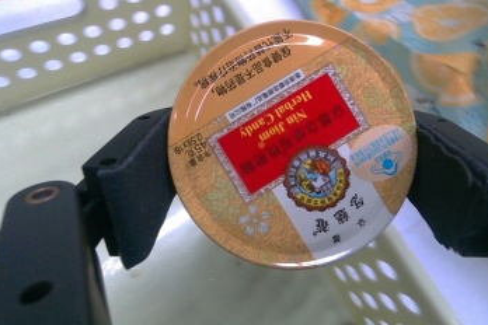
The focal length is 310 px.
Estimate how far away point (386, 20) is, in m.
0.21
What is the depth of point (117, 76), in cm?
21.4
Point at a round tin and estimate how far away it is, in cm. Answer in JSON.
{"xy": [293, 137], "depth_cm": 7.8}
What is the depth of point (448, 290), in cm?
19.8
